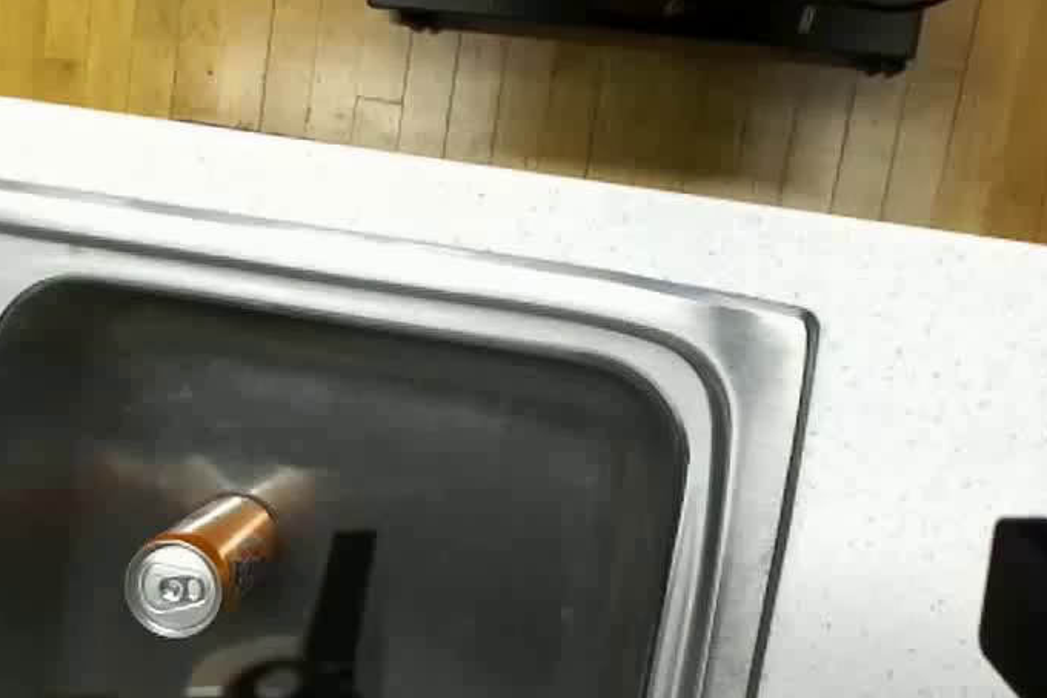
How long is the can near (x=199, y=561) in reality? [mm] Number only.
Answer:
105
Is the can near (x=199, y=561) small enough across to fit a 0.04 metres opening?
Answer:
nope
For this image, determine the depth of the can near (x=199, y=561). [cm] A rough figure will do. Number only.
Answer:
62
